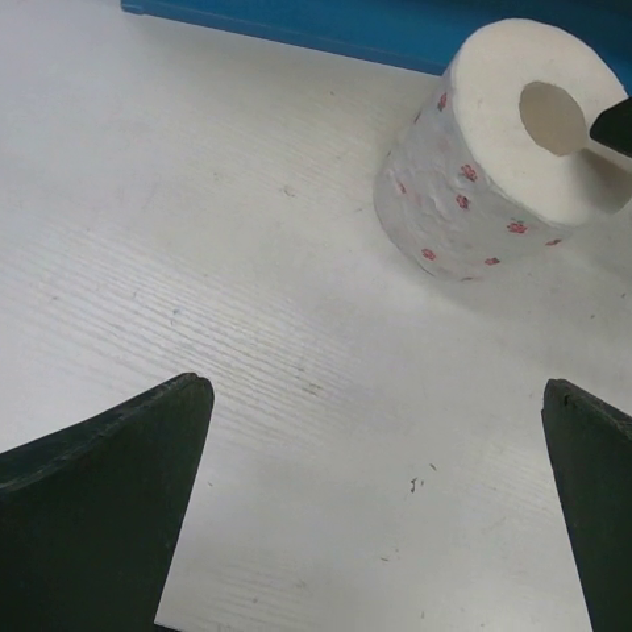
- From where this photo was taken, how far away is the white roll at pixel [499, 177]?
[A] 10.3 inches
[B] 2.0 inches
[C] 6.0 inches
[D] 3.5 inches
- A
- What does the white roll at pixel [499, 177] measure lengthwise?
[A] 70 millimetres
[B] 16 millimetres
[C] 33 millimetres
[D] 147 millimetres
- D
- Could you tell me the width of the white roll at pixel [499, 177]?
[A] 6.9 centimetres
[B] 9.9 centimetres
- B
